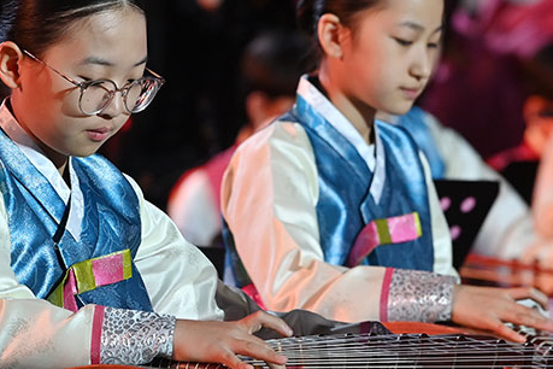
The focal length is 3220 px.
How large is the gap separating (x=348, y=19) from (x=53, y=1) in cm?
174

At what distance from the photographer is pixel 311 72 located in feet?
21.8

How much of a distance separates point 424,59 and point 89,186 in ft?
4.76

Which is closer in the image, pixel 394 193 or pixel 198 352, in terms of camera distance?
pixel 198 352

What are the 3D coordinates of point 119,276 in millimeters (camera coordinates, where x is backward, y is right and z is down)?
(-4887, -237, 140)

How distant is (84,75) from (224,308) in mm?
767

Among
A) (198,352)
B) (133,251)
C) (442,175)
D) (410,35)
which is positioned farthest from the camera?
(442,175)

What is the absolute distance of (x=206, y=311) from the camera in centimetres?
520

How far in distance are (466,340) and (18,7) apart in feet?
2.81

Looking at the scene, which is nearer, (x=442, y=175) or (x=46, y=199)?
(x=46, y=199)

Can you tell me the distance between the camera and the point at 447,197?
22.5ft

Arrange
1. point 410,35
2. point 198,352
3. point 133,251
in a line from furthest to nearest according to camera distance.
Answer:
point 410,35 → point 133,251 → point 198,352

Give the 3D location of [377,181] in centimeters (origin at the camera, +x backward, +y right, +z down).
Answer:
(-640, 20, -1)

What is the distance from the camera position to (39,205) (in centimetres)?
466

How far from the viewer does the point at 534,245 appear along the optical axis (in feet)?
30.3

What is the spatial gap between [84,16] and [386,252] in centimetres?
179

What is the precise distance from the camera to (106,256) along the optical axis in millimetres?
4840

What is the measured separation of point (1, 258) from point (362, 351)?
0.57m

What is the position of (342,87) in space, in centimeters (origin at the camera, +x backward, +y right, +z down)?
(-637, 13, -19)

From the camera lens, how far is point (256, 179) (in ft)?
19.9

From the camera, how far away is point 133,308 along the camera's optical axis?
194 inches

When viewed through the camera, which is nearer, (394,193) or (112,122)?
(112,122)

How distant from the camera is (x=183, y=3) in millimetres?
11540
